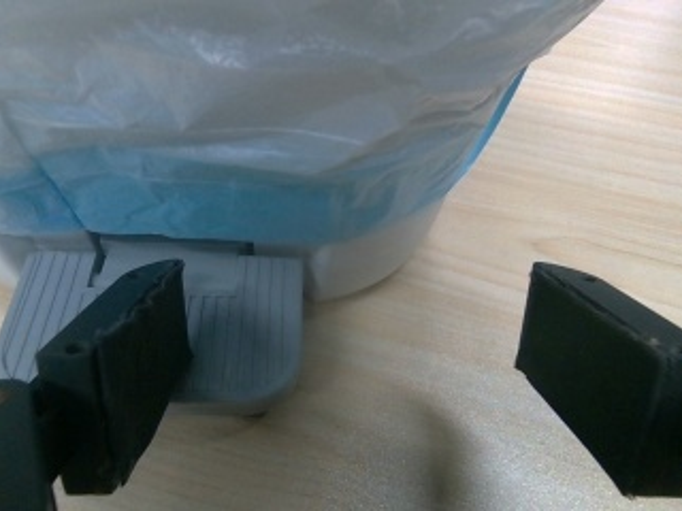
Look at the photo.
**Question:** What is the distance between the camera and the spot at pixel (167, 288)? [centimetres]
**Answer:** 8.0

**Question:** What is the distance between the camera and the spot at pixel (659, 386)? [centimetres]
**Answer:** 6.6

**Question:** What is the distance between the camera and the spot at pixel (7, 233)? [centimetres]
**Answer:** 9.3

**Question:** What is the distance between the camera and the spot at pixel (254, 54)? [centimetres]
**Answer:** 6.1

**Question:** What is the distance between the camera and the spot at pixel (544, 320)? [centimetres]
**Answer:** 8.9

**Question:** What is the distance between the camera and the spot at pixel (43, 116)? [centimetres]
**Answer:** 6.6

